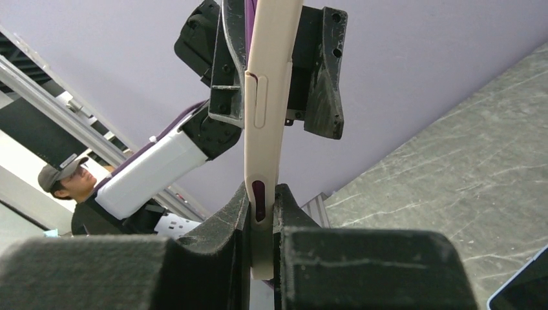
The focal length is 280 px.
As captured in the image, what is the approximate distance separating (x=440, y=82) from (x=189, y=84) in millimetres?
584

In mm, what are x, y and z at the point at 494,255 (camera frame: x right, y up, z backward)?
(288, -136, -372)

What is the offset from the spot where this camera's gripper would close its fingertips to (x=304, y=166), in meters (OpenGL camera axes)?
(0.073, -0.016, -0.589)

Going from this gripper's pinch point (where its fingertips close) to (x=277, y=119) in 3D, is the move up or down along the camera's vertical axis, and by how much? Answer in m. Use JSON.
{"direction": "up", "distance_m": 0.031}

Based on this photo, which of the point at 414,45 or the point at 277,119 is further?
the point at 414,45

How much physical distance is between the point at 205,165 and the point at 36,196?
299.1cm

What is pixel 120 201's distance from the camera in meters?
0.384

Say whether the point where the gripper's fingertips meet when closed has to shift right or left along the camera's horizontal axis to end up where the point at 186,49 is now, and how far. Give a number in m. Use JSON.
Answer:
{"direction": "left", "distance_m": 0.095}

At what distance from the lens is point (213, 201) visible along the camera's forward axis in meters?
0.793

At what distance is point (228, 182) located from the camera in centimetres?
76.3

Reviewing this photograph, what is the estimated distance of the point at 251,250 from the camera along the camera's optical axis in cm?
11.8

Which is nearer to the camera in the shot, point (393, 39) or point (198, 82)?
point (393, 39)

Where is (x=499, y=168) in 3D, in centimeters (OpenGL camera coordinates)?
(36.1, -2.5, -45.5)

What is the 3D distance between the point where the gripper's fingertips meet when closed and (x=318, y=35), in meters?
0.143

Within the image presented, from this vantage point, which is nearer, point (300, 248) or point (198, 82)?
point (300, 248)

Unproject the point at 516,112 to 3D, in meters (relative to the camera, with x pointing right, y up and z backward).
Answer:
(0.439, 0.077, -0.512)

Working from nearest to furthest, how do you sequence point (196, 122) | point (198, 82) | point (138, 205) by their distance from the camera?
point (196, 122), point (138, 205), point (198, 82)

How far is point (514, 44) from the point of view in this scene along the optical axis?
0.609m

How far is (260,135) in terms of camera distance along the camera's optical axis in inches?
4.11

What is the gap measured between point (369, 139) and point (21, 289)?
720 millimetres

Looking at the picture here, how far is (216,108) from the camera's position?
219 mm

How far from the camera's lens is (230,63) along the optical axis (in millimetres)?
218

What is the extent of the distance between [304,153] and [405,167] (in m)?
0.239

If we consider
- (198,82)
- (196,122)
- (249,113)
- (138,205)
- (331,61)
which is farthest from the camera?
(198,82)

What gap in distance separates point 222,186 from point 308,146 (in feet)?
0.854

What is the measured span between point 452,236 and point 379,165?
274 mm

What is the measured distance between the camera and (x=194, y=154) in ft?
1.137
